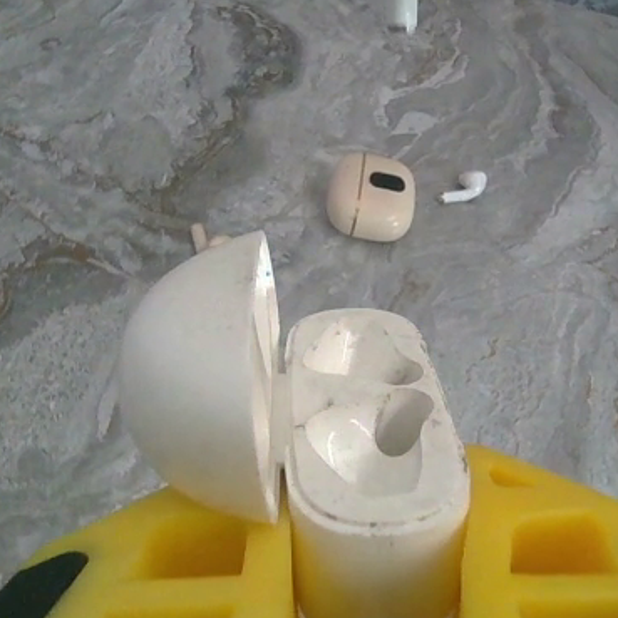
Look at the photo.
Measured across, the small peach rounded case seen at x=374, y=193 comes to 45 mm.
Of the cream-white hinged plastic charging case seen at x=367, y=459 and the grey marbled bench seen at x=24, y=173, the shallower in depth is the cream-white hinged plastic charging case.
Judging by eye, the small peach rounded case seen at x=374, y=193 is 332 mm from the camera.
